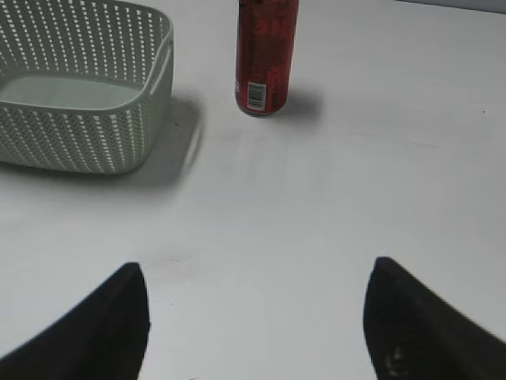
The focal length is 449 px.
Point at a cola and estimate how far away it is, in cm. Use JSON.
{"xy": [265, 58], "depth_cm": 41.2}
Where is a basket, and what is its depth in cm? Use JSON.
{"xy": [69, 88], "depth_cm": 47.5}
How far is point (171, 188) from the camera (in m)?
0.402
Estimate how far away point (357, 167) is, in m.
0.428
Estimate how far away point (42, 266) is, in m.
0.348
